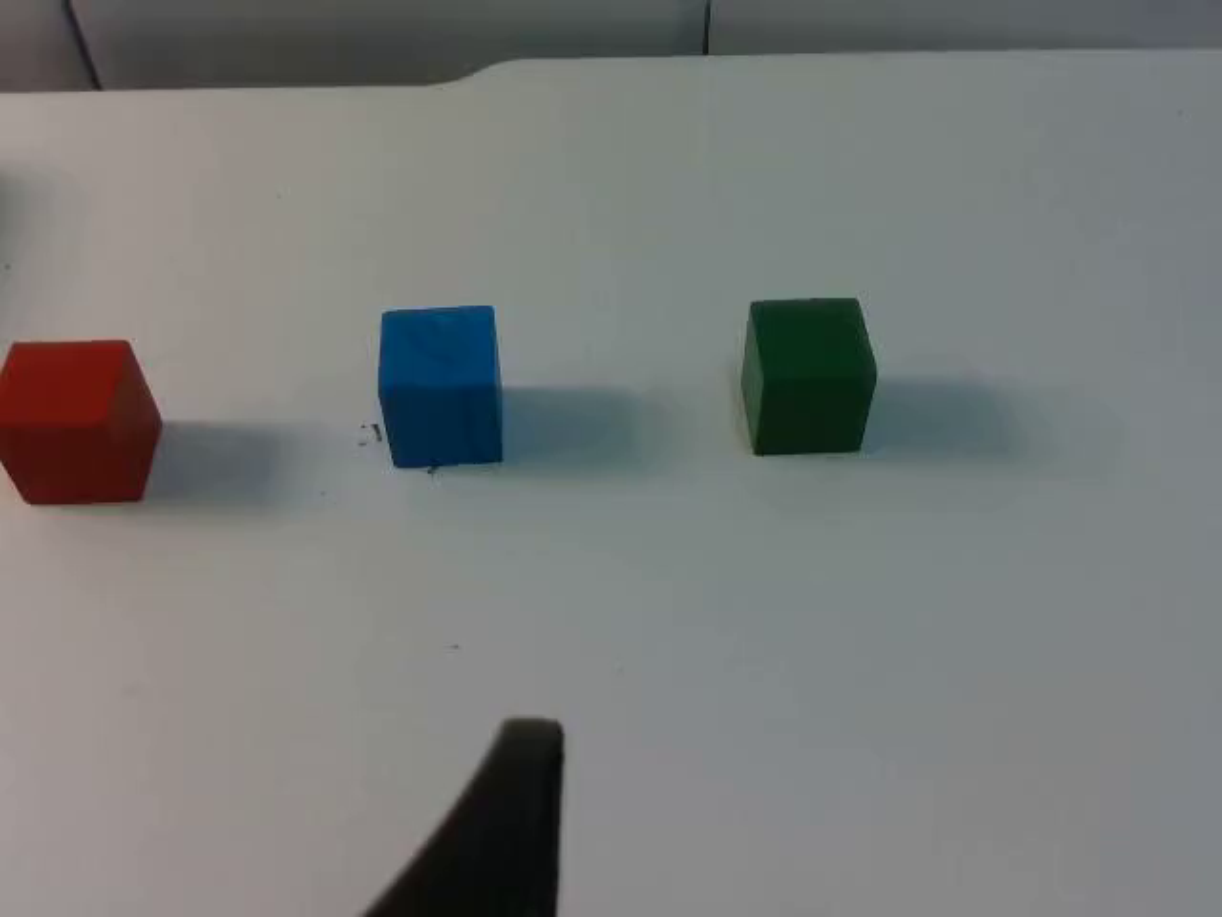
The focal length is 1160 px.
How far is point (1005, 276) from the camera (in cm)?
61.1
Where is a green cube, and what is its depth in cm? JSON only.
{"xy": [806, 375], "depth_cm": 48.8}
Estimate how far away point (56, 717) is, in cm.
44.1
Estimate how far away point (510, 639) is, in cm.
46.3
